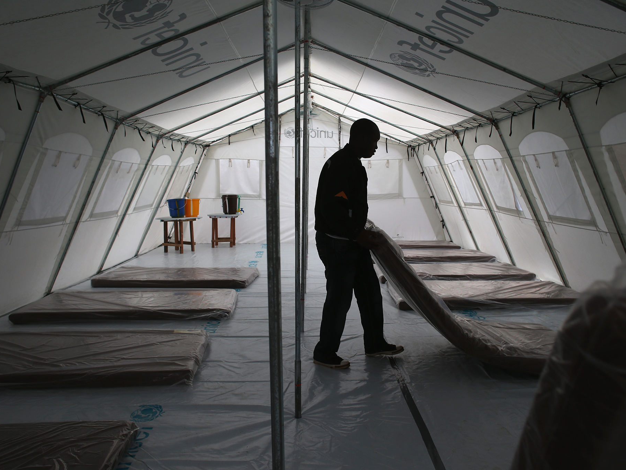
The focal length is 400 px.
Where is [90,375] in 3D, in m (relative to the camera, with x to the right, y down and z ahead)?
(-1.28, 0.81, 2.29)

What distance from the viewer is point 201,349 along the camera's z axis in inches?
105

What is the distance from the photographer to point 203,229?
28.1ft

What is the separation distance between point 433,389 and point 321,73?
4703 mm

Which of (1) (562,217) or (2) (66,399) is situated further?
(1) (562,217)

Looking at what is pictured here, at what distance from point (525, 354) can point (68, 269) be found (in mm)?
4768

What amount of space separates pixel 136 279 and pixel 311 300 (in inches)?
84.8

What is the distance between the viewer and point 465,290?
4.16 m

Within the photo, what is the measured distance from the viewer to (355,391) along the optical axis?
223 cm

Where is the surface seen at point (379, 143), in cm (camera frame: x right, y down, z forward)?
(144, -198, 858)

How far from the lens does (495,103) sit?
12.8ft

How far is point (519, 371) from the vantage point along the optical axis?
2351 mm

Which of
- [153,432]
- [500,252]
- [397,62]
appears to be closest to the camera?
[153,432]

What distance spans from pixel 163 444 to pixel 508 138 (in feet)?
14.4

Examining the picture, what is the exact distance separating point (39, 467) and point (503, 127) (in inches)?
189

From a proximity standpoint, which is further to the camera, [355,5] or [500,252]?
[500,252]

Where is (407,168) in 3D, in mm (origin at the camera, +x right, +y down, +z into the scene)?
(2028, -1427, 8471)

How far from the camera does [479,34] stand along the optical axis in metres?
2.66

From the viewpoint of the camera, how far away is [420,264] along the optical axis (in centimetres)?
565

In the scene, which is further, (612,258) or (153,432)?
(612,258)

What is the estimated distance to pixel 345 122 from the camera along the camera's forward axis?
27.9ft

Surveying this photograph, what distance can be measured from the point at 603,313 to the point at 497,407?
1.70m

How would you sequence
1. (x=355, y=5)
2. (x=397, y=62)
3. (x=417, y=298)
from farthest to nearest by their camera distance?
(x=397, y=62), (x=355, y=5), (x=417, y=298)
